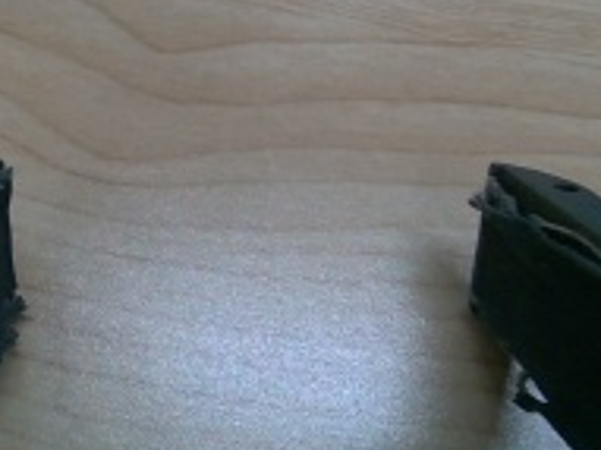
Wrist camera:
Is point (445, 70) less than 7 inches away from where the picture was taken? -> yes
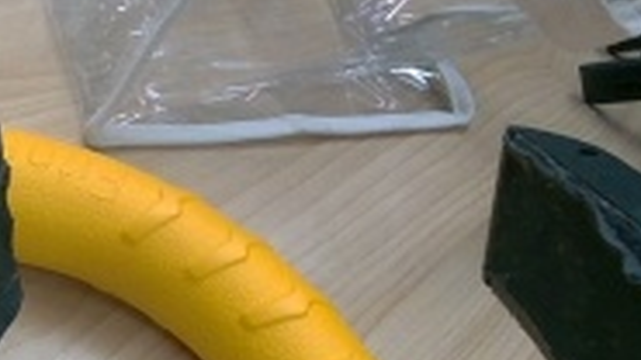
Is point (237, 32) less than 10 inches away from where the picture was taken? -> no
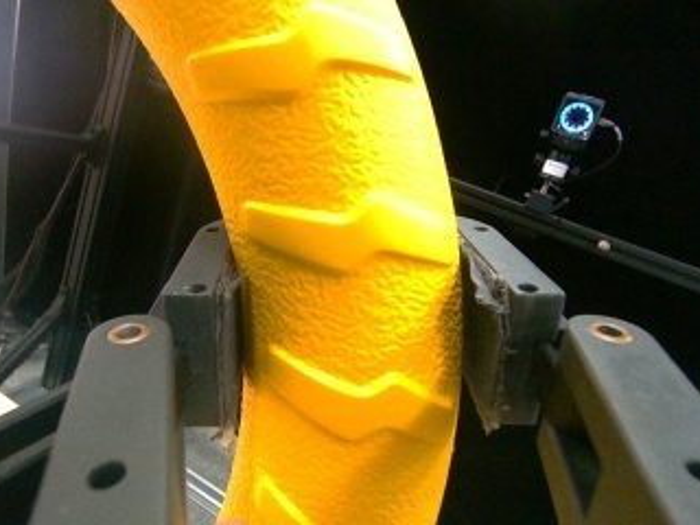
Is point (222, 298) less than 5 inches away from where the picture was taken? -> yes
